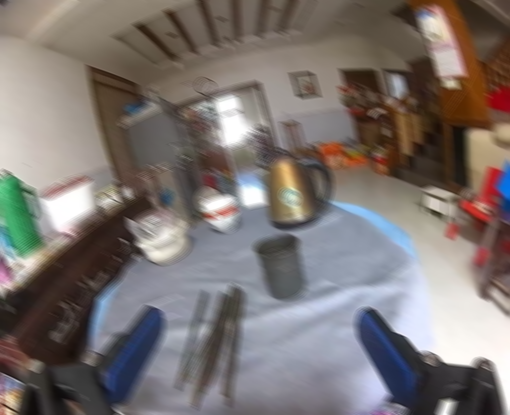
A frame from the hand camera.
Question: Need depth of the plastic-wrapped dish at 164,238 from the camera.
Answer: About 67 cm.

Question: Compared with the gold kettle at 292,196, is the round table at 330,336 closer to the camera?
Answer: Yes.

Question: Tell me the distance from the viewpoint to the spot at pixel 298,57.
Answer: Somewhere near 420 cm.

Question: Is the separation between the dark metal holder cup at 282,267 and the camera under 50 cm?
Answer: Yes.

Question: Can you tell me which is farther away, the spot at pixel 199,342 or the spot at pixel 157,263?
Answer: My answer is the spot at pixel 157,263.

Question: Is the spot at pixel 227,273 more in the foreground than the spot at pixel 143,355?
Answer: No.

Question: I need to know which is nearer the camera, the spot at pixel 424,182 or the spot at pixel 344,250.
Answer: Going with the spot at pixel 344,250.

